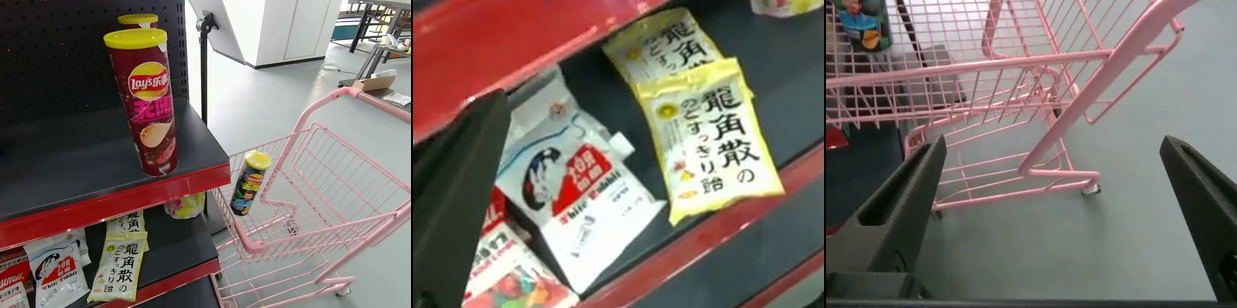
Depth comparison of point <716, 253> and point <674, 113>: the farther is point <716, 253>.
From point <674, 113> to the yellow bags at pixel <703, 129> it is 1.7 inches.
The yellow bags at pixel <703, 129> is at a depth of 22.3 inches.
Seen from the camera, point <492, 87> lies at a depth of 7.6 inches.
